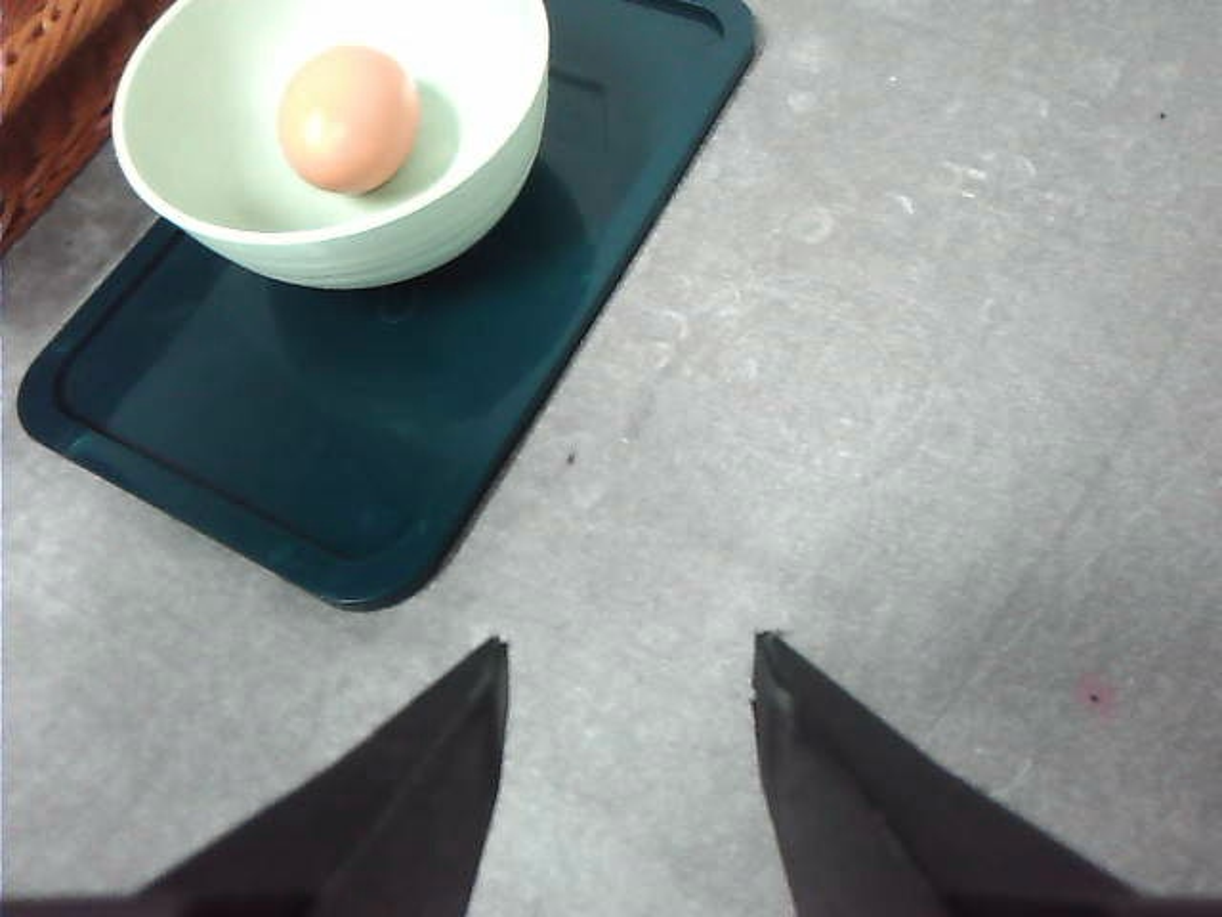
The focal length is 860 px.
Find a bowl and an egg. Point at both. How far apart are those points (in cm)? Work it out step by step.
Bowl: pixel (205, 77), depth ~ 27.6 cm
Egg: pixel (350, 106), depth ~ 28.1 cm
Gap across the image ~ 4.5 cm
Depth gap = 28.1 - 27.6 = 0.5 cm
Total distance = sqrt(gap across the image**2 + depth gap**2) = sqrt(4.5**2 + 0.5**2) = 4.5 cm
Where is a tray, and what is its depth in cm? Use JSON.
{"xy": [329, 430], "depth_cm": 27.6}
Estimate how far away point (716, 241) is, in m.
0.298
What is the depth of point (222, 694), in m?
0.248
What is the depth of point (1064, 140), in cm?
30.2
